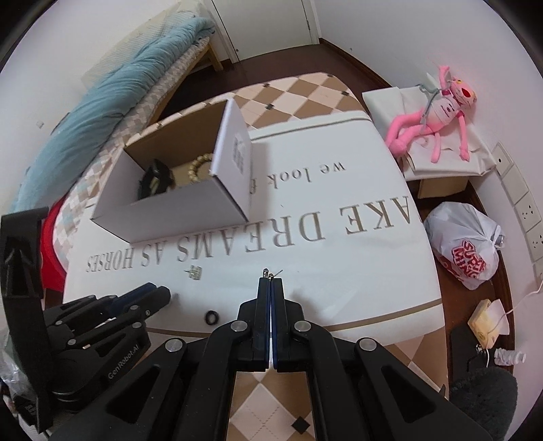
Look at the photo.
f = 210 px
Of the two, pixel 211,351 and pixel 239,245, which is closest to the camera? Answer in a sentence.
From the camera's viewpoint, the closer of pixel 211,351 and pixel 239,245 is pixel 211,351.
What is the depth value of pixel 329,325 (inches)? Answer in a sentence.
Pixel 329,325 sits 5.6 inches from the camera.
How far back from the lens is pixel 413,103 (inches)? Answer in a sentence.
Pixel 413,103 appears at a camera distance of 20.5 inches.
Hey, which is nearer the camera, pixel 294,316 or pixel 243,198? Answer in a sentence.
Comparing pixel 294,316 with pixel 243,198, the nearer to the camera is pixel 294,316.
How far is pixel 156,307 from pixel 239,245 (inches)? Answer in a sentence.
Taking depth into account, pixel 156,307 and pixel 239,245 are 3.8 inches apart.
